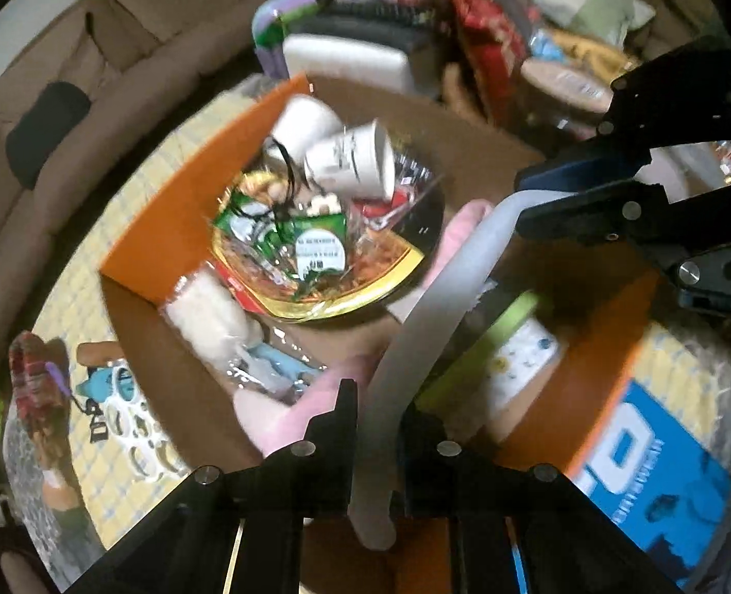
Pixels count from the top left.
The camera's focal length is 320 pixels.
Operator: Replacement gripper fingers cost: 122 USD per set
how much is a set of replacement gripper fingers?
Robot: A set of replacement gripper fingers costs 122 USD.
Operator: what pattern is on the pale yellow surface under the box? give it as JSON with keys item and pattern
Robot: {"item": "pale yellow surface", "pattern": "quilted diamond grid"}
Operator: Can you tell how far the open cardboard box at pixel x=184, y=205 is from the camera? Measure in cm.
Robot: around 21.6 cm
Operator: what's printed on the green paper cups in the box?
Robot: The cups are white, with dark print.
Operator: Guess how far the spot at x=531, y=150 is from the lens. Measure in cm.
Robot: around 15.8 cm
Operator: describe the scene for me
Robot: A dark gripper is holding a long, whitish, translucent strip over an open cardboard box with orange on some of its sides. The box holds white cups, a shiny food package, something pink and other small items. It sits on a pale yellow quilted-looking surface, with a brown sofa and assorted clutter around it.
